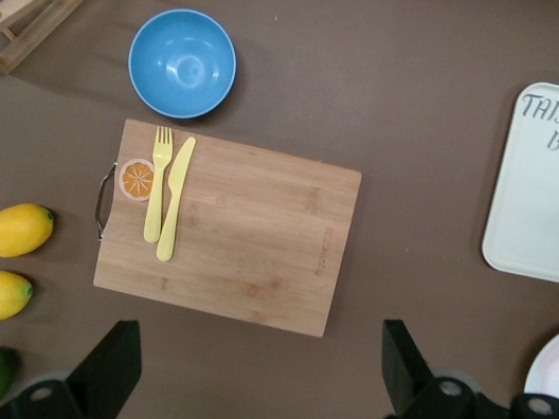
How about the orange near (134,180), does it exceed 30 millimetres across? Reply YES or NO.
YES

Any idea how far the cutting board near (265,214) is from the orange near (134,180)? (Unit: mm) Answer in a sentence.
It's about 182 millimetres.

